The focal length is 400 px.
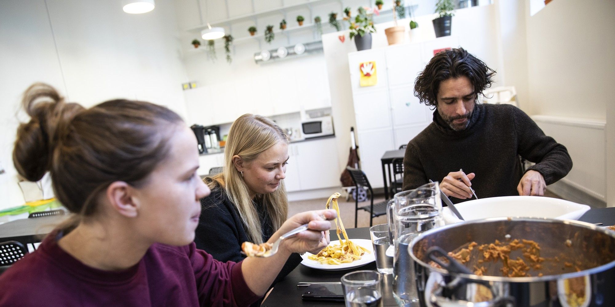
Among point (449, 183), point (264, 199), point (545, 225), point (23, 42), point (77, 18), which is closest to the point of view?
point (545, 225)

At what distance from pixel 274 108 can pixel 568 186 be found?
174 inches

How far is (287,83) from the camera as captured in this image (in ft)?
22.4

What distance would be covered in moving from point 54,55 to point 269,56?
3.19 meters

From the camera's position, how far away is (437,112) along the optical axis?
187 centimetres

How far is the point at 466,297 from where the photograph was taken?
1.67 ft

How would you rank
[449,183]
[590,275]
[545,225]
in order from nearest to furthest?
[590,275] < [545,225] < [449,183]

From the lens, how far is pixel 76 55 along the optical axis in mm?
5125

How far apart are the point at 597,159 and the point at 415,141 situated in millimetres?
2235

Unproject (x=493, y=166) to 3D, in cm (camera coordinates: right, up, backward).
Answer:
(84, -6, -180)

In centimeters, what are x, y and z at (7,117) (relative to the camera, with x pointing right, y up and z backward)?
(-311, 38, -412)

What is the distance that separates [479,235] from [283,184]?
1.13 metres

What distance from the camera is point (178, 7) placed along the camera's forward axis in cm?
742

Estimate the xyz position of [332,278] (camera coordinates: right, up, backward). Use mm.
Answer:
(72, -361, -1143)

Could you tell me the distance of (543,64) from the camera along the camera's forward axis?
450 centimetres

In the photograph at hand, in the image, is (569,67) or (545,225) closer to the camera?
(545,225)

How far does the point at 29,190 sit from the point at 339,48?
4.21 m

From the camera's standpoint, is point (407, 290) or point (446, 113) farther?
point (446, 113)

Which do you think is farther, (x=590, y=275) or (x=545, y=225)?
(x=545, y=225)

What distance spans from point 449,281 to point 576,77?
3926 millimetres

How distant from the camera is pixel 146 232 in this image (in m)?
0.80

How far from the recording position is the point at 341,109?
600cm

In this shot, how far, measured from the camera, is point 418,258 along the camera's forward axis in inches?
26.2
